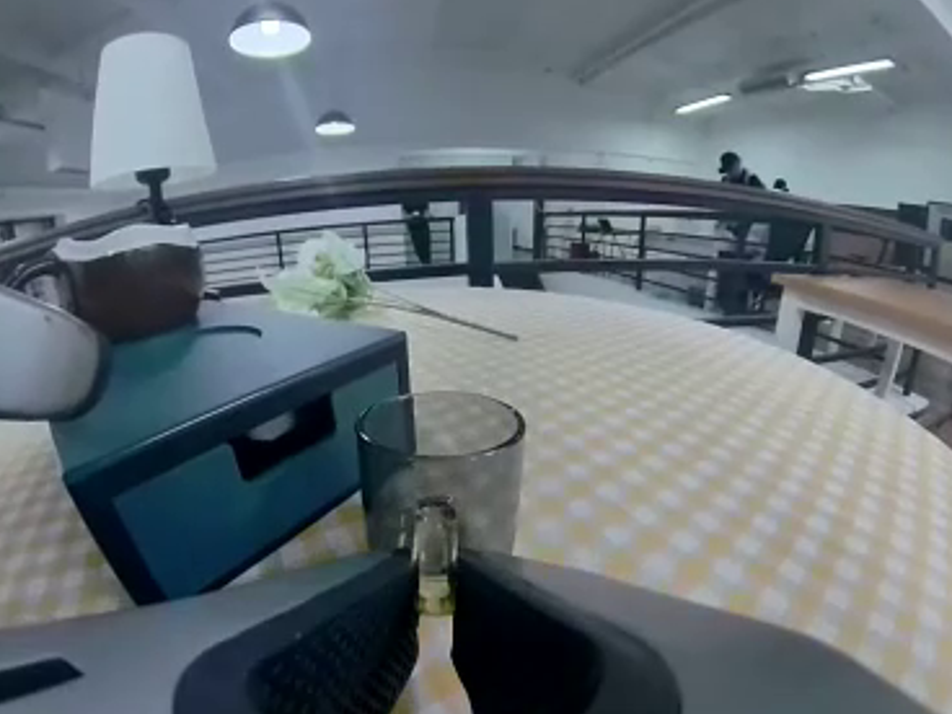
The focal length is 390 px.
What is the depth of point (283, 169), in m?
4.765
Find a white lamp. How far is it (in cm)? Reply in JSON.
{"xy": [148, 107], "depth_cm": 32.1}
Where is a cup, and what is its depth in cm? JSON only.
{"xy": [430, 472], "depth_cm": 11.1}
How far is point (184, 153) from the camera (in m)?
0.359
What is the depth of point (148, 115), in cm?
32.3
